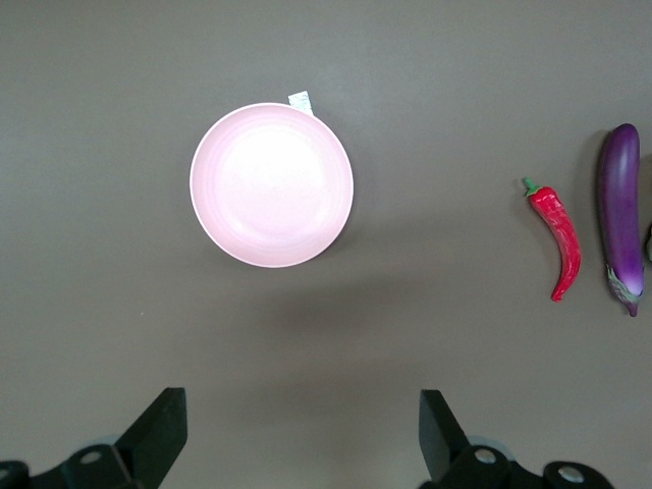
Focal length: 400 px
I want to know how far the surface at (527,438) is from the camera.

586 millimeters

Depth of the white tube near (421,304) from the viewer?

can't see any white tube

